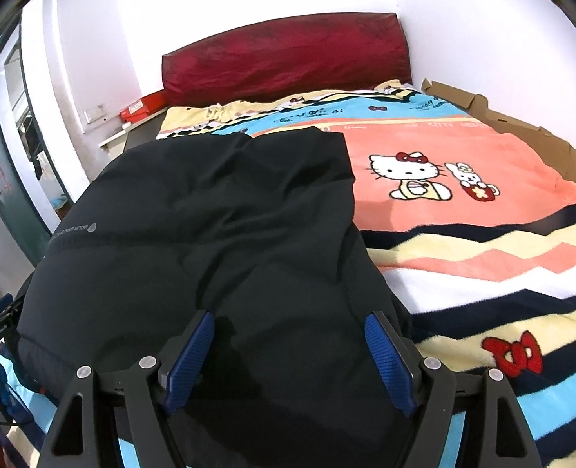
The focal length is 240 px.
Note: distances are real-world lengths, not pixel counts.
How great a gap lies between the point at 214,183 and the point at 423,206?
29.4cm

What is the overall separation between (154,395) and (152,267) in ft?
0.329

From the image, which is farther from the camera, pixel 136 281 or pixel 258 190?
pixel 258 190

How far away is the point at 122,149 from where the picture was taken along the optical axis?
3.528ft

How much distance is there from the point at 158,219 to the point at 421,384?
0.181 metres

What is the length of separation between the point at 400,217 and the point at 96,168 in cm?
145.7

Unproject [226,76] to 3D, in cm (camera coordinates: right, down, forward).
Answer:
(-34.8, -90.2, 113.0)

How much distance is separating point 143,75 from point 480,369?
2.029 metres

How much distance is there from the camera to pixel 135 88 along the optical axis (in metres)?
1.235

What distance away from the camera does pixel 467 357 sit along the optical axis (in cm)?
13.9

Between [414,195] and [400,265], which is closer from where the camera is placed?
[400,265]

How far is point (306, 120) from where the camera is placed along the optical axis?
0.788 m

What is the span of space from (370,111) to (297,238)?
0.861 metres

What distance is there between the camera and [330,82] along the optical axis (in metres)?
1.128

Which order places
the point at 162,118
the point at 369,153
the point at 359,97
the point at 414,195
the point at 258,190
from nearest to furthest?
1. the point at 258,190
2. the point at 414,195
3. the point at 369,153
4. the point at 359,97
5. the point at 162,118

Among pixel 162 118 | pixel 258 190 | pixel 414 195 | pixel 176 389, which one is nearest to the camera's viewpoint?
pixel 176 389

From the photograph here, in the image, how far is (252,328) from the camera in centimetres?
11.9

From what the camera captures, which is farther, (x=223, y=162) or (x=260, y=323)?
(x=223, y=162)

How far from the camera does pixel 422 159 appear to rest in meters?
0.447

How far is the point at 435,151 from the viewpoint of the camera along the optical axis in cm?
46.9

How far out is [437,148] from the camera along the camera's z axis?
48.1 cm

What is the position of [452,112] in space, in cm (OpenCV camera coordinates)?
(58.9, -45.2, 64.3)

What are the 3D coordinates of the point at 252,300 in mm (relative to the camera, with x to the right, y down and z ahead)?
(-20, 37, 131)
